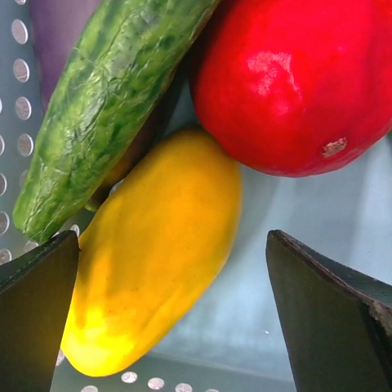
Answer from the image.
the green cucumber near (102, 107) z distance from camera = 0.10 m
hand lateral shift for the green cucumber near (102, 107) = 0.02 m left
